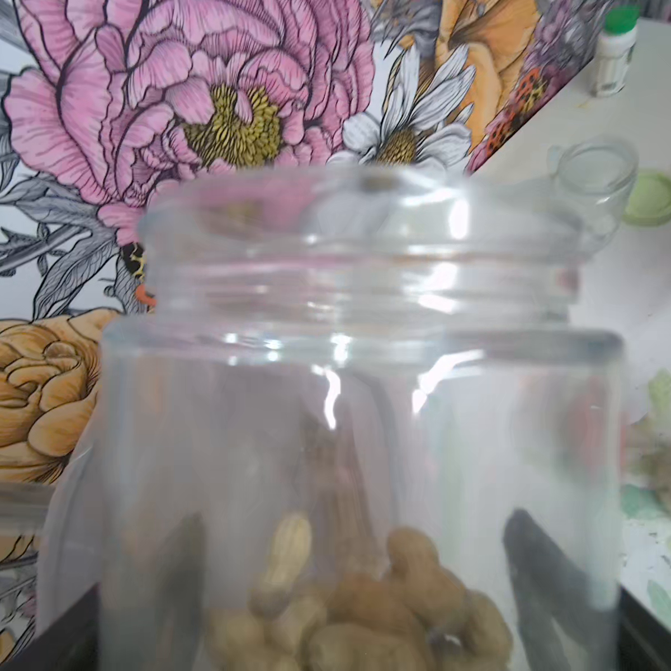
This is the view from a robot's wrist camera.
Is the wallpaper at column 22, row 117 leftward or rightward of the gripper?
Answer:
Left
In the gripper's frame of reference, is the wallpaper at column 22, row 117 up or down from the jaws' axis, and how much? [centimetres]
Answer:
Up: 9.1 centimeters
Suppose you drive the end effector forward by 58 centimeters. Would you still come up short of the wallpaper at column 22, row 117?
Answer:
No
